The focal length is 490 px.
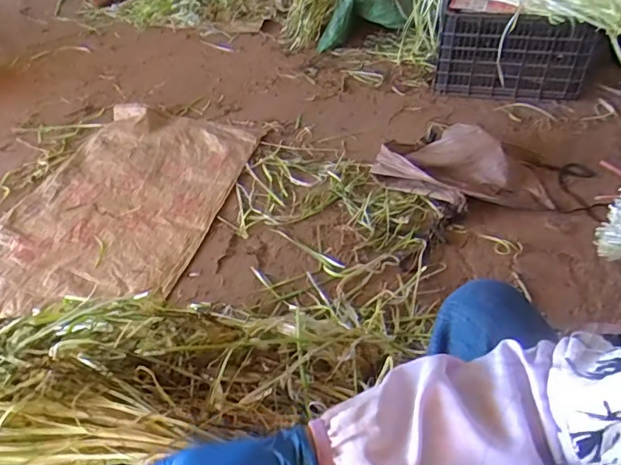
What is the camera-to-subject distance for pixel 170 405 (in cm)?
47.5

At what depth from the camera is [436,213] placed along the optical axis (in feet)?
4.074

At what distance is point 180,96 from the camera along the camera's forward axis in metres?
1.841

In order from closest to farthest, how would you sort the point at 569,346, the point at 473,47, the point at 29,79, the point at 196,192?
the point at 569,346 < the point at 196,192 < the point at 473,47 < the point at 29,79

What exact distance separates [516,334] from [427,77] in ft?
4.813

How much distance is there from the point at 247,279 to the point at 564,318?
67.4cm

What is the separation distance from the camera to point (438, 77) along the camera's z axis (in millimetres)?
1724

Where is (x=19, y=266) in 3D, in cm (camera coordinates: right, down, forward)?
(-69.2, 8.1, 115.5)

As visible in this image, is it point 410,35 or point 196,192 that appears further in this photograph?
point 410,35

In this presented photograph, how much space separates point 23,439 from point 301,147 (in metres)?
1.194

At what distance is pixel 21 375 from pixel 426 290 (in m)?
0.800

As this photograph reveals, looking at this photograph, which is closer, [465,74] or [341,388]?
[341,388]

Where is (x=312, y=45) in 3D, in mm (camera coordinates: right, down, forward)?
(7, -745, 1943)

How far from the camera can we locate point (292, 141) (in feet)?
5.058

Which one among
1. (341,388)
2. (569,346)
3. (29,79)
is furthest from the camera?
(29,79)

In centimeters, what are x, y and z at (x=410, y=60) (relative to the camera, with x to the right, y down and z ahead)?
(39.5, -68.1, 192.7)

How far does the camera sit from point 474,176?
1305 mm

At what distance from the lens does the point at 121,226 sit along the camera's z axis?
1.251m

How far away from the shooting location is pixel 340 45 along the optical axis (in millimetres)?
1975

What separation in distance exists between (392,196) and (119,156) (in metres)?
0.833

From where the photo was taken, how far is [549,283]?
3.494 ft

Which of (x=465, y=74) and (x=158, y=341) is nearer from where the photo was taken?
(x=158, y=341)

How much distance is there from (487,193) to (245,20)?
59.91 inches
